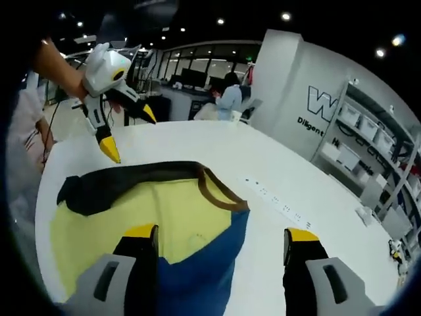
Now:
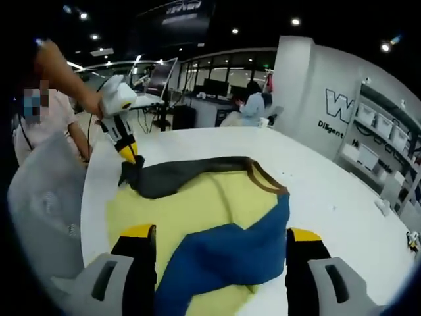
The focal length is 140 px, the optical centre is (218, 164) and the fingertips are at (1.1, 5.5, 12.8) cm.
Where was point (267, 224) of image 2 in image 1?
[211, 255]
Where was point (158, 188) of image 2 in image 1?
[91, 202]
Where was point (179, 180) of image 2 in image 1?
[114, 191]
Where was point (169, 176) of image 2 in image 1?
[105, 187]
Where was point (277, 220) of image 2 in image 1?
[226, 248]
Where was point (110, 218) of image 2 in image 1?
[52, 239]
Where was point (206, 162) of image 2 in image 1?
[148, 168]
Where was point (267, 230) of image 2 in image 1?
[210, 263]
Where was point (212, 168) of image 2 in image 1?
[154, 177]
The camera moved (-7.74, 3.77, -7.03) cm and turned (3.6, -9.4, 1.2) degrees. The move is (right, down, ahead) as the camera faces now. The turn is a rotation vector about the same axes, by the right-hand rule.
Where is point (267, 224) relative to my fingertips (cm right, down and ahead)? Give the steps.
In image 1: (211, 255)
Lens distortion: too large to triangulate
Estimated depth ≈ 23.7 cm
Right of the camera ≈ 9.4 cm
Down from the camera ≈ 11.5 cm
From the fingertips = (right, down, depth) - fingertips = (9.4, 11.5, 23.7) - (1.1, 5.5, 12.8) = (8.3, 6.0, 10.9) cm
Between the fingers? no
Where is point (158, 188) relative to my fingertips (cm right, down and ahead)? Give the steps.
In image 1: (91, 202)
Lens distortion: too large to triangulate
Estimated depth ≈ 28.1 cm
Right of the camera ≈ -13.1 cm
Down from the camera ≈ 5.2 cm
From the fingertips = (right, down, depth) - fingertips = (-13.1, 5.2, 28.1) - (1.1, 5.5, 12.8) = (-14.2, -0.3, 15.3) cm
Between the fingers? no
